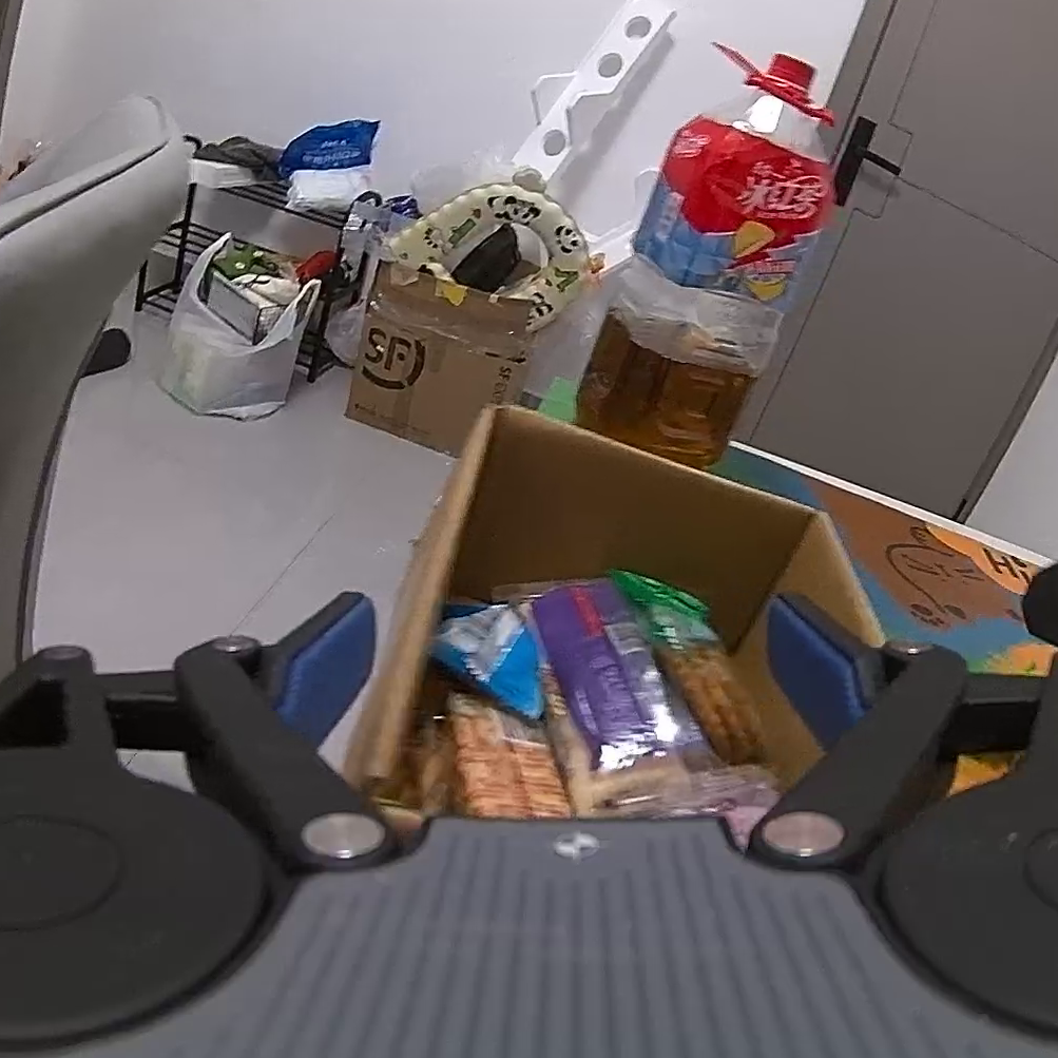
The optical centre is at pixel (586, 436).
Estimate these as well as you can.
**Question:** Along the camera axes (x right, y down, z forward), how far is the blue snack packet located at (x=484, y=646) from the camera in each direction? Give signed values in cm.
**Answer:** (-3.1, 7.8, 26.1)

